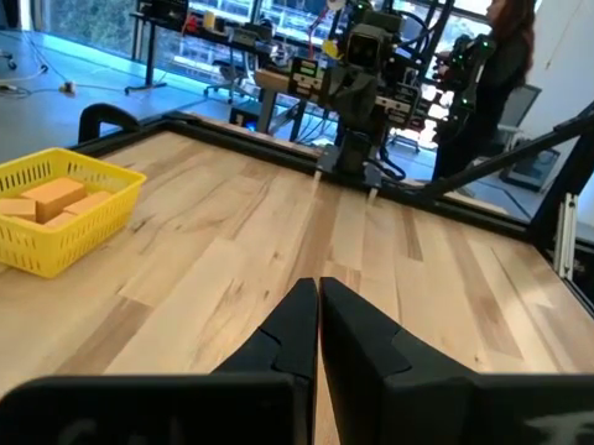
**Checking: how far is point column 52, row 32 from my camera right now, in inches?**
Roughly 188.1 in.

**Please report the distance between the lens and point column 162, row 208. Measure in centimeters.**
Approximately 49.5 cm.

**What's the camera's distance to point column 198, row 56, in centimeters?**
Around 461.0 cm.

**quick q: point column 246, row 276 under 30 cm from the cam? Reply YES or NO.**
NO

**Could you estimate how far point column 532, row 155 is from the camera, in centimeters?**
Looks like 69.1 cm.

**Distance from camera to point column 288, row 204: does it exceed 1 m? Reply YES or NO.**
NO

